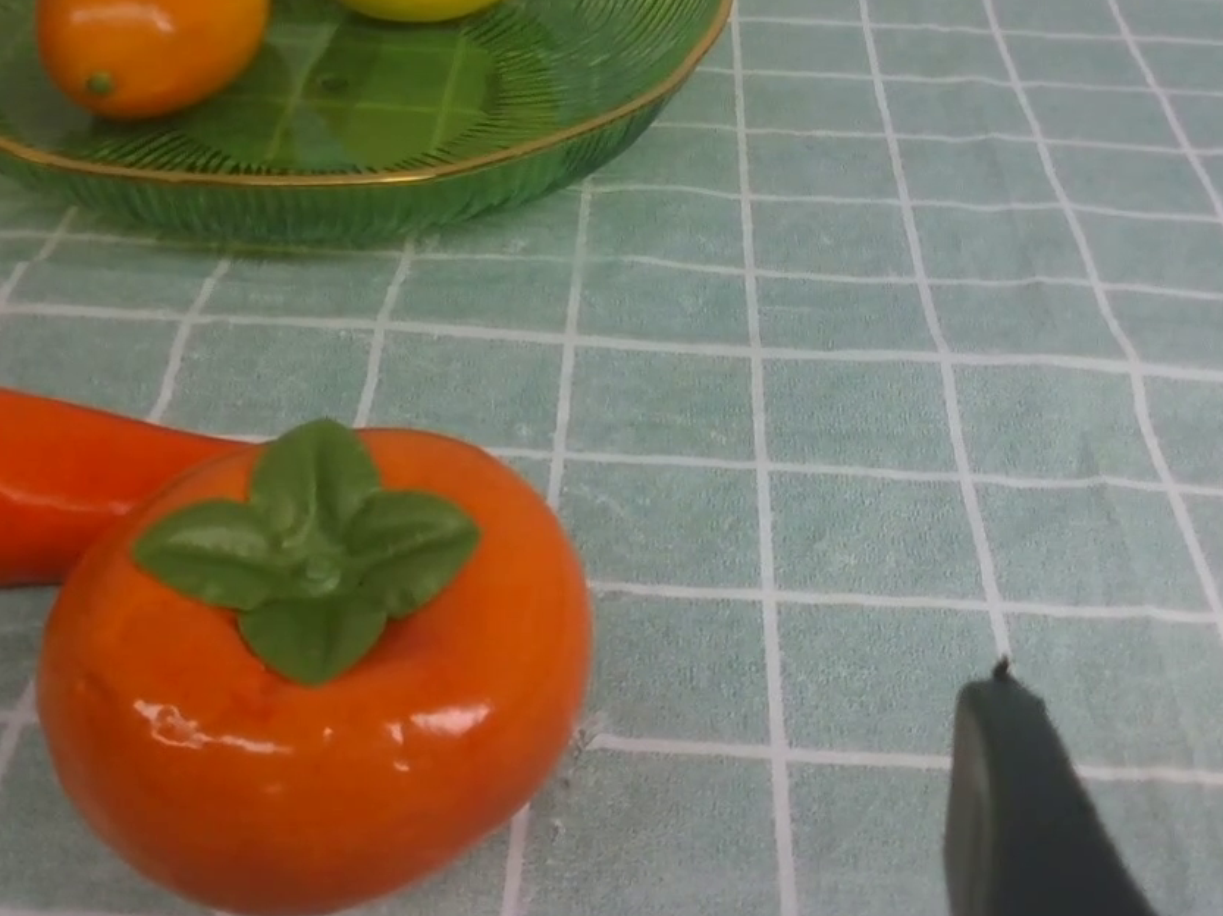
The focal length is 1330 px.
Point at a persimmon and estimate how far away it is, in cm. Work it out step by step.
Location: (311, 684)
Edges: (91, 826), (549, 506)
Apparent size = √((549 - 91)² + (826 - 506)²) = 559 px
Actual size ≈ 8.9 cm
Depth = focal length × actual size / apparent size = 1330 × 8.9 / 559 = 21.2 cm
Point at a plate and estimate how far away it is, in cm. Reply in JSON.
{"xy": [389, 129], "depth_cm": 41.6}
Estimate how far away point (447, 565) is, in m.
0.211
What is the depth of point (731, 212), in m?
0.393
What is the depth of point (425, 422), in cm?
32.2
